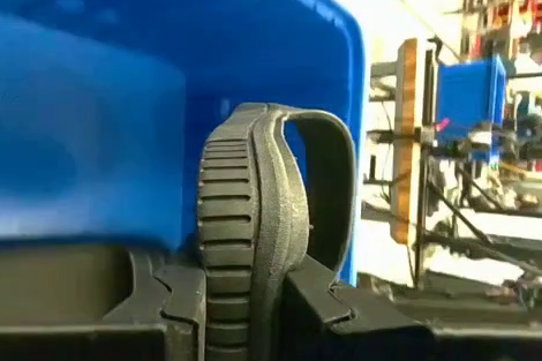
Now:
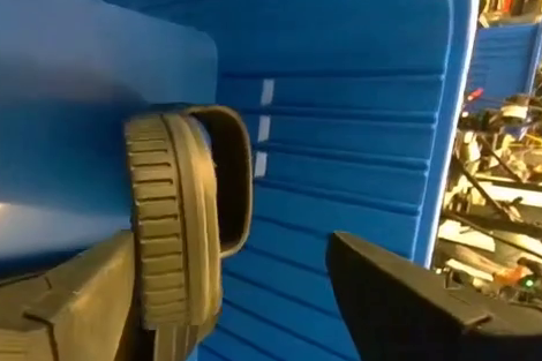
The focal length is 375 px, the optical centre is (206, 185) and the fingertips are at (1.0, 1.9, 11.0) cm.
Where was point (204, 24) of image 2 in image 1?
[167, 53]
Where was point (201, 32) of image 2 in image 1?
[167, 61]
